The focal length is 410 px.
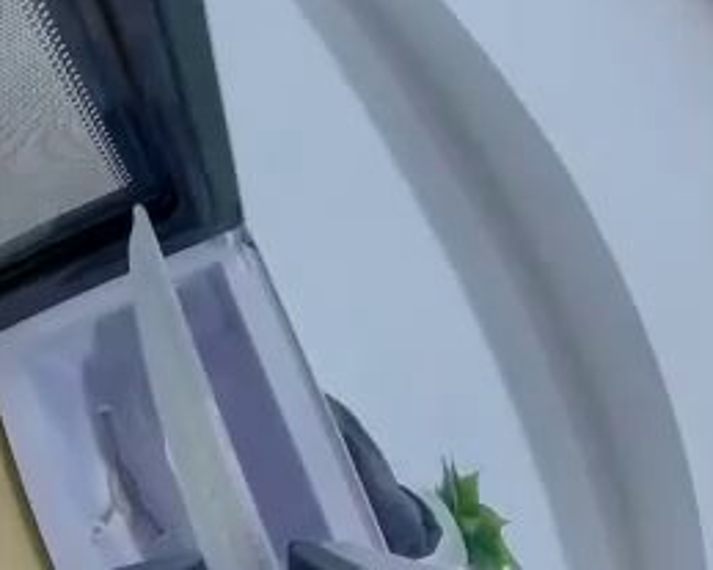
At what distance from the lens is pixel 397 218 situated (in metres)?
0.733

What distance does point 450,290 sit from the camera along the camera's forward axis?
70.6 cm

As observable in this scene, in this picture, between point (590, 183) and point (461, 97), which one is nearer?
point (590, 183)

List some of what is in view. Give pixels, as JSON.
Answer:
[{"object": "glass plate", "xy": [202, 430]}]

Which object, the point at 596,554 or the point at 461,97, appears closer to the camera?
the point at 596,554

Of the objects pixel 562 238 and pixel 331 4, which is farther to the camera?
pixel 331 4

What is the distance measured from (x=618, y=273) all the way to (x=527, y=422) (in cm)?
26.7

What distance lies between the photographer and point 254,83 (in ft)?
2.573

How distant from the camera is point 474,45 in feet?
2.676

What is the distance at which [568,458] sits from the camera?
0.650 meters

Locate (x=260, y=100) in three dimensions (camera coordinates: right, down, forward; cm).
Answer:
(-17.3, -36.1, 77.1)

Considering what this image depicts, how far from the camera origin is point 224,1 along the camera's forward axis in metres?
0.868

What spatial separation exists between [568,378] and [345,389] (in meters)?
0.393

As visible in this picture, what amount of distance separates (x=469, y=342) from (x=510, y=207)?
0.282 meters

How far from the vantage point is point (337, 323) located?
2.116 feet

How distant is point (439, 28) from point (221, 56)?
48.4cm

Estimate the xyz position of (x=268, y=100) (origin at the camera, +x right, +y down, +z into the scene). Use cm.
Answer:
(-15.8, -36.0, 77.4)

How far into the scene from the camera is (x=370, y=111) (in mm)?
810
